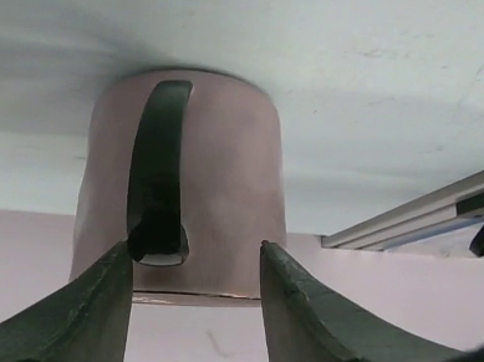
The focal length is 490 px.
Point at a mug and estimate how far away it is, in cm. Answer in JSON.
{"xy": [223, 177], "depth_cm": 16.6}
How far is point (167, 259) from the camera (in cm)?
14.5
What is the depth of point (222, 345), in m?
0.513
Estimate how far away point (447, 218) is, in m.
0.389
